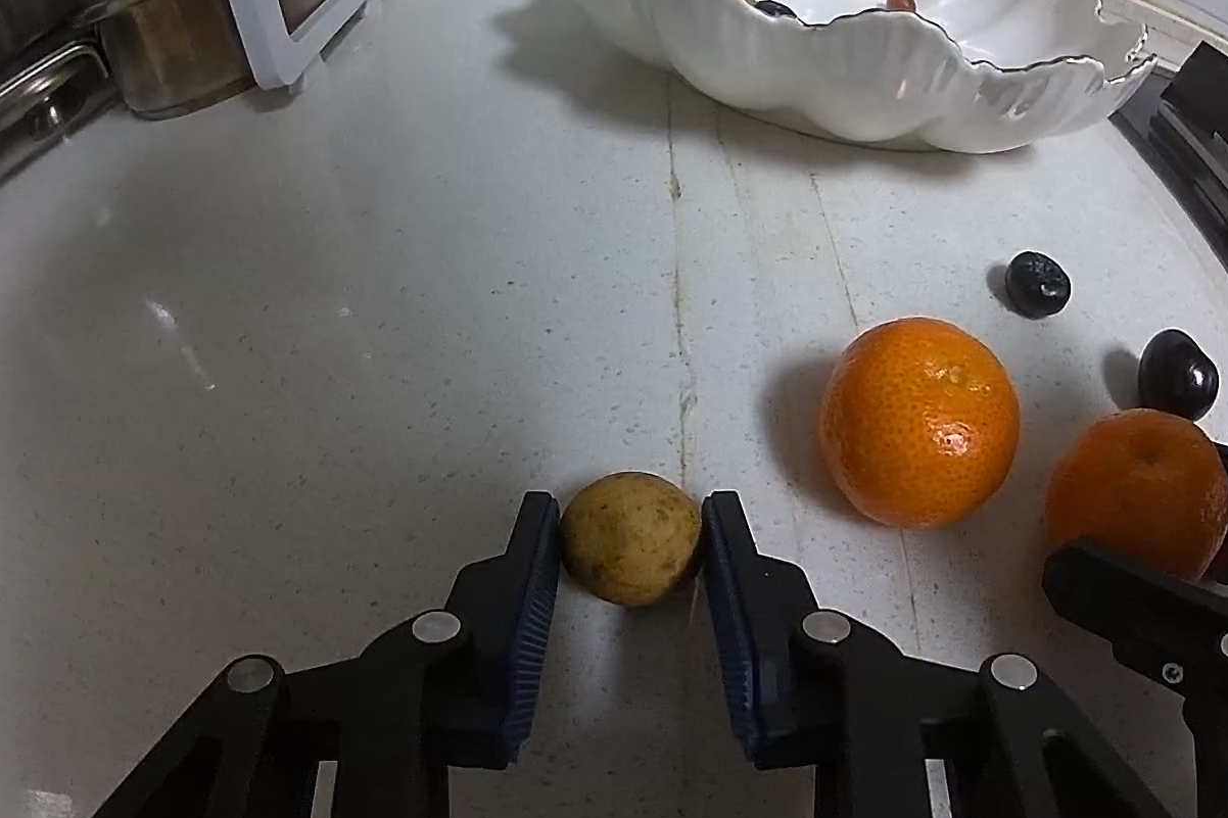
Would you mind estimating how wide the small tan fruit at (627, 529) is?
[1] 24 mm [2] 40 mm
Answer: 1
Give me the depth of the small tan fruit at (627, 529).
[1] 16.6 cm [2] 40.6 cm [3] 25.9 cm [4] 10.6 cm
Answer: 4
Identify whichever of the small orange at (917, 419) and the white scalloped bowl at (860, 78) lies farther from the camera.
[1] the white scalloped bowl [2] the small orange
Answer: 1
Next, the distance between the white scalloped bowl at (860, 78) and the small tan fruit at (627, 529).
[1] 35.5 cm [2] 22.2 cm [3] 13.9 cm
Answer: 3
